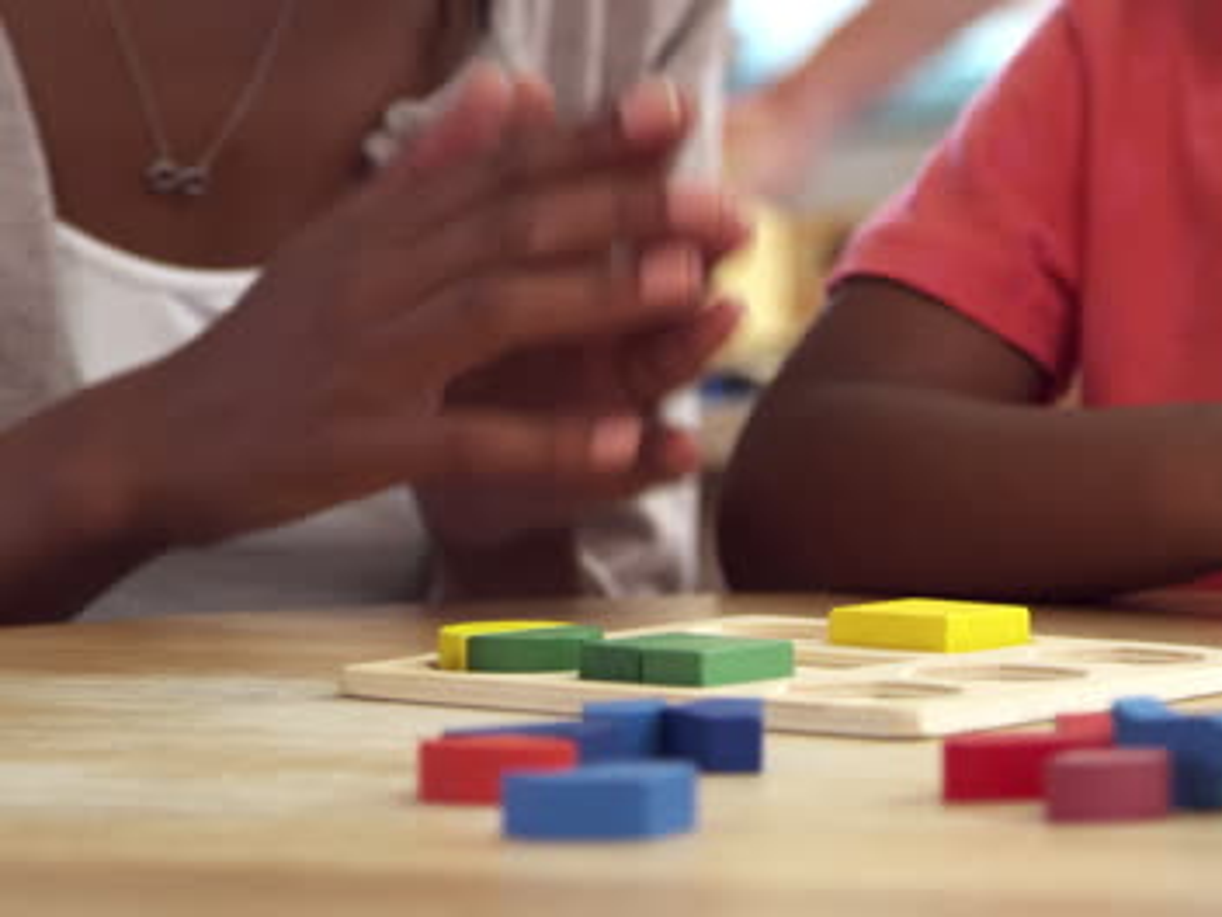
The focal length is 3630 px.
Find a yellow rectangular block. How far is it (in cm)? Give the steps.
Position in the image: (932, 626)
Edges: (831, 626), (1029, 626)
Size in pixels = 1029 - 831 = 198 px
Actual size ≈ 5.3 cm
Depth = focal length · actual size / size in pixels = 3630 · 5.3 / 198 = 97.2 cm
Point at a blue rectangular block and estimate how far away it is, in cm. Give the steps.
Position in the image: (602, 804)
Edges: (505, 811), (696, 793)
Size in pixels = √((696 - 505)² + (811 - 793)²) = 192 px
Actual size ≈ 3.7 cm
Depth = focal length · actual size / size in pixels = 3630 · 3.7 / 192 = 70.0 cm
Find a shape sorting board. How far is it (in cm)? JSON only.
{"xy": [869, 679], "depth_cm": 90.4}
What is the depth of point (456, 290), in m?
1.126
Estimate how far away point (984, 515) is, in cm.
129.0
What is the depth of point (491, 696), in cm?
91.0
